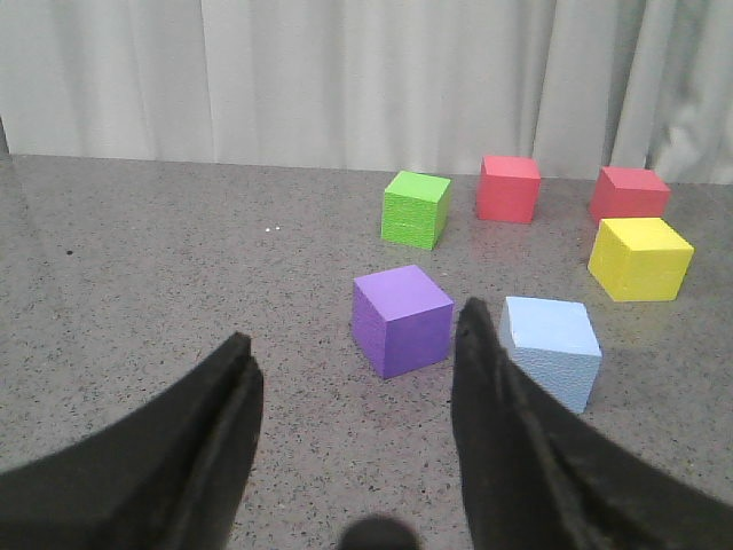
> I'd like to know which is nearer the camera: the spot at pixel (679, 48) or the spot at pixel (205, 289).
That would be the spot at pixel (205, 289).
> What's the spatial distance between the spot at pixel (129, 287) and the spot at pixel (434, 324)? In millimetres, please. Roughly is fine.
Approximately 299mm.
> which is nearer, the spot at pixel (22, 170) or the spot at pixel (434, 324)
The spot at pixel (434, 324), I think.
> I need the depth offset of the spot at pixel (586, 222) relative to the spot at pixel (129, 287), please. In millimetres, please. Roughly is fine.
Around 144mm, I think.
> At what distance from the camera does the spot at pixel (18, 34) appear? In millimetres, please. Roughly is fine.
Around 728mm.
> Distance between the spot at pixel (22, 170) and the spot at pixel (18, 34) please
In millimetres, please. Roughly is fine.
Around 173mm, point to point.
